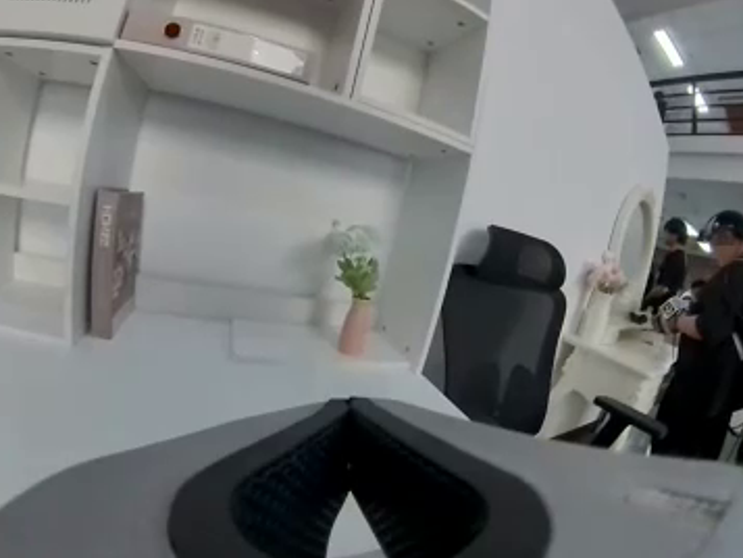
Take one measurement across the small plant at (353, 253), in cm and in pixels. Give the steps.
Real size ≈ 15.7 cm
Edges: (351, 228), (358, 299)
Apparent size = √((358 - 351)² + (299 - 228)²) = 71 px
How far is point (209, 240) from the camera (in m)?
0.716
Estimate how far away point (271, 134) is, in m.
0.727
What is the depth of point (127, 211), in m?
0.533
